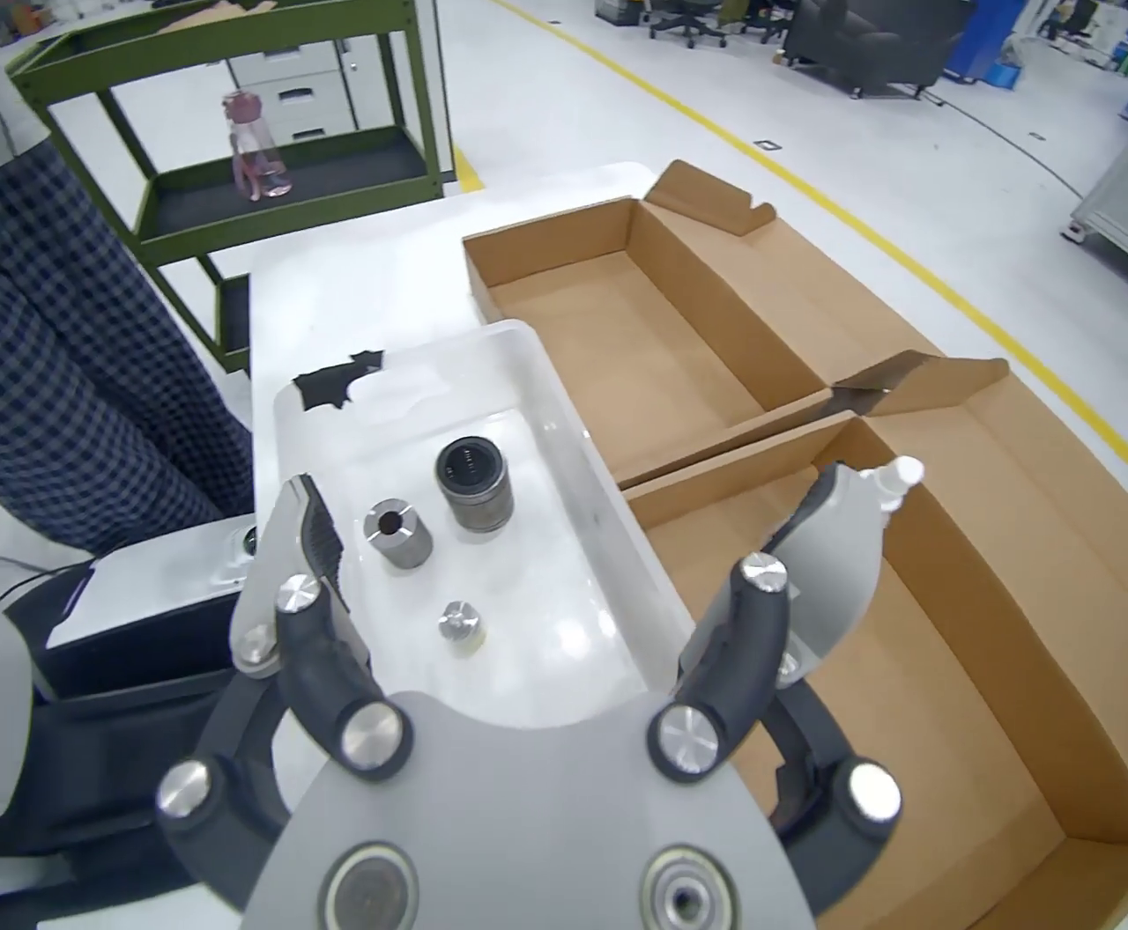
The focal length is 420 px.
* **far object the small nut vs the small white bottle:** The small nut.
